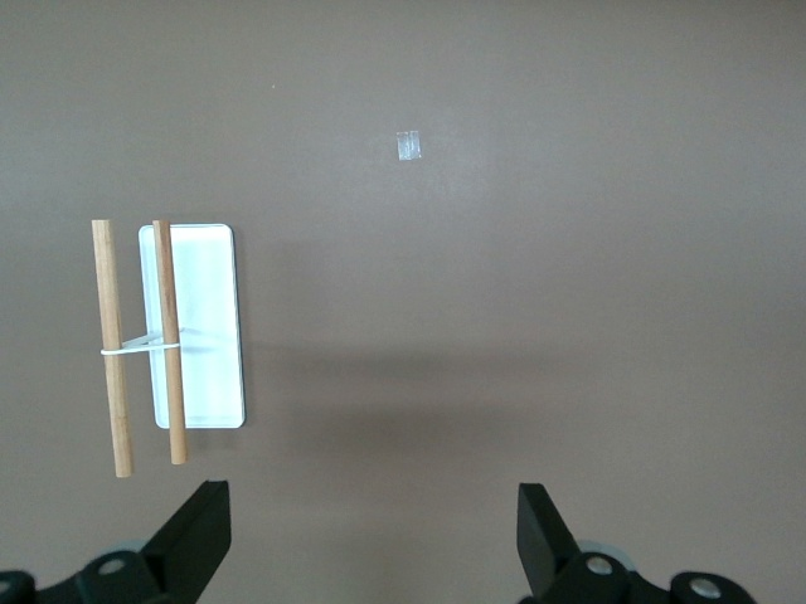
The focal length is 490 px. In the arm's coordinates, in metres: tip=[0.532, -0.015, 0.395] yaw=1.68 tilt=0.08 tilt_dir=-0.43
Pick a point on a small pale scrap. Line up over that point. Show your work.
Small pale scrap: at (407, 139)
Spot straight below the gripper: (412, 307)
Error right in the picture ≈ -0.003 m
Error up in the picture ≈ 0.186 m
Picture right, in the arm's axes = (cos(yaw), sin(yaw)) = (cos(1.68), sin(1.68)) = (-0.109, 0.994)
Picture up, in the arm's axes = (-sin(yaw), cos(yaw)) = (-0.994, -0.109)
Move = error right × picture right + error up × picture up = -0.003 × (-0.109, 0.994) + 0.186 × (-0.994, -0.109) = (-0.185, -0.023) m
Goal = tip + move = (0.532, -0.015) + (-0.185, -0.023) = (0.347, -0.038) m
Distance to move = √((-0.185)² + (-0.023)²) = 0.186 m
Already lined up (within 0.02 m)? 0.186 ≥ 0.02, so no
